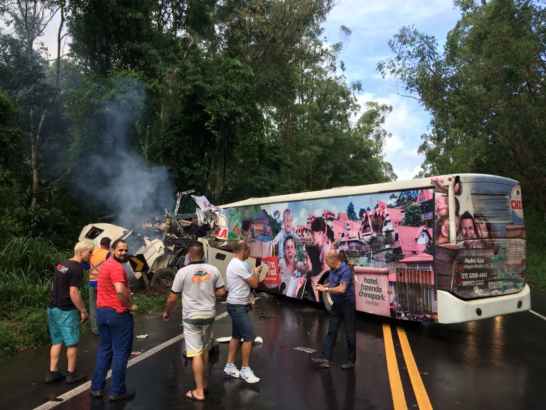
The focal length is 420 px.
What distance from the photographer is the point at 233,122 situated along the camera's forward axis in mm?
19438

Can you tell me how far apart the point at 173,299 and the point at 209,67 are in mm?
16258

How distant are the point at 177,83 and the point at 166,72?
147 cm

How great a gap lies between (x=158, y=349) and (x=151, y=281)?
16.9 ft

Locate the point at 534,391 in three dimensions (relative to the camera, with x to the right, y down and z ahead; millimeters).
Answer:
(2972, 2119, 4812)

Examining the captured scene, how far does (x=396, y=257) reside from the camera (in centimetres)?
714

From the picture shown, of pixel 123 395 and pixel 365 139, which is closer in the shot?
pixel 123 395

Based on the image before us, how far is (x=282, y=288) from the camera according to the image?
10.2 meters

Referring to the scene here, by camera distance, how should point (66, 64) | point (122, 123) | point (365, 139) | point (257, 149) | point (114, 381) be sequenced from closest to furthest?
point (114, 381), point (122, 123), point (257, 149), point (66, 64), point (365, 139)

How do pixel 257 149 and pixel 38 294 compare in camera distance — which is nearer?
pixel 38 294

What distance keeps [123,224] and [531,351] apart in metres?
12.2

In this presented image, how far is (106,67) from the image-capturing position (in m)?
16.2

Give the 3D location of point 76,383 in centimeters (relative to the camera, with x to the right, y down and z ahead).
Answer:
(-239, 218, 517)

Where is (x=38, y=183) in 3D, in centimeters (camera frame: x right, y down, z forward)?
(-865, -78, 1562)

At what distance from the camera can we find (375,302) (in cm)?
757

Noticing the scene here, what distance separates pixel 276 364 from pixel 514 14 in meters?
15.9

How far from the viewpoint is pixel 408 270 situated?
693 cm

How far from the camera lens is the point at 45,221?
1379 centimetres

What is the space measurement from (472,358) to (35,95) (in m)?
17.1

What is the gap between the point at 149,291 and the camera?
1116 cm

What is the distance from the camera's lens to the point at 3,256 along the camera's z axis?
934 centimetres

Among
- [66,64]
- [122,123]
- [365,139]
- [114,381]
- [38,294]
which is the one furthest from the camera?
[365,139]

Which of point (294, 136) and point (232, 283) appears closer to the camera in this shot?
point (232, 283)
